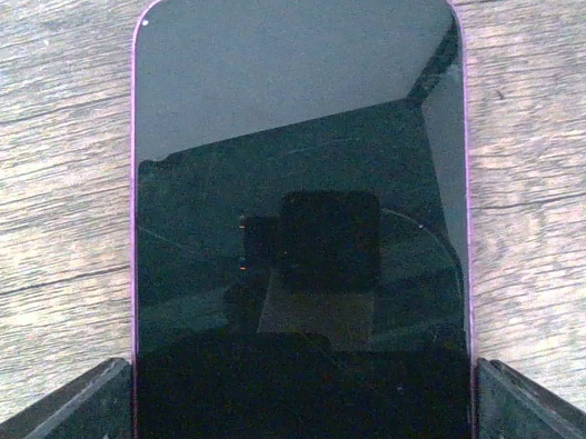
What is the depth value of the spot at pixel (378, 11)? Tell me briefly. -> Close to 9.4 cm.
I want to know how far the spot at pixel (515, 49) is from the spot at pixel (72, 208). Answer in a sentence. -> It's about 10.9 cm.
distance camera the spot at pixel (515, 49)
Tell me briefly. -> Around 9.9 cm.
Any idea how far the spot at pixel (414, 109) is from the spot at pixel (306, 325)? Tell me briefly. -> approx 5.1 cm
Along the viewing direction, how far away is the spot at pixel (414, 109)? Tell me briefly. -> Somewhere near 9.3 cm.
